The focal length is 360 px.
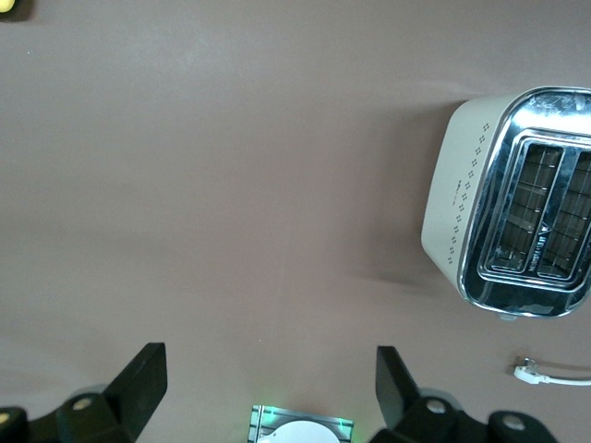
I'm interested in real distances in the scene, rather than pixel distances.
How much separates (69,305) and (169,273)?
0.206m

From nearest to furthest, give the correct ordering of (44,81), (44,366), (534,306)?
(534,306) → (44,81) → (44,366)

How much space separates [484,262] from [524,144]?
5.17 inches

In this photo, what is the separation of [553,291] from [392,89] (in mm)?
332

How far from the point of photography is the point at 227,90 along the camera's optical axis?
20.95 inches

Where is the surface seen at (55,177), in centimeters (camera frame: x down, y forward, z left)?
(-7.5, 58.3, 39.8)

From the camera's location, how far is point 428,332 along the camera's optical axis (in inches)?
24.43

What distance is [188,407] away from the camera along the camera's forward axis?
2.280 feet

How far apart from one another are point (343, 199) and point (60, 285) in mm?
527

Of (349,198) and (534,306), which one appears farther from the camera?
(349,198)

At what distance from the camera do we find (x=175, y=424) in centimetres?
70.8

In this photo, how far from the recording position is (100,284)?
0.632m

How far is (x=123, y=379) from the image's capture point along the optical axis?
0.390ft

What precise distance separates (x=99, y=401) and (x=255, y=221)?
1.581ft

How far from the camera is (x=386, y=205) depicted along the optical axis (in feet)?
1.854

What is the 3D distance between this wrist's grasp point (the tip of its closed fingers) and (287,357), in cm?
52.1

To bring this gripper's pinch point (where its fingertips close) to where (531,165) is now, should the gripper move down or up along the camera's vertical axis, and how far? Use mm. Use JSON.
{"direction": "up", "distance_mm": 123}

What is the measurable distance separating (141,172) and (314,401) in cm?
51.7

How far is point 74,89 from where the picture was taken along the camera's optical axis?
54.3 cm

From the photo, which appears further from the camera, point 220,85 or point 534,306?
point 220,85

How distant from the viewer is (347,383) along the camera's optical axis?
25.92 inches

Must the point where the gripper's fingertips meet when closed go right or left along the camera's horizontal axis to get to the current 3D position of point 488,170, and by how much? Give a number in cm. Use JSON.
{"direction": "right", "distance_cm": 20.9}

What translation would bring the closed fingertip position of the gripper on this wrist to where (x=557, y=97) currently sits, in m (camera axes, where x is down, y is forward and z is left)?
(-0.183, 0.182, -0.264)

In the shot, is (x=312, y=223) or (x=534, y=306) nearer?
(x=534, y=306)

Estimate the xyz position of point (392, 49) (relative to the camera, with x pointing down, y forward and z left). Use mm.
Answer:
(-247, 505, -135)

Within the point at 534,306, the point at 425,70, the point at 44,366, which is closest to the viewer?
the point at 534,306

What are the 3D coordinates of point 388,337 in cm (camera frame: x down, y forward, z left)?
(20.1, 62.7, -15.9)
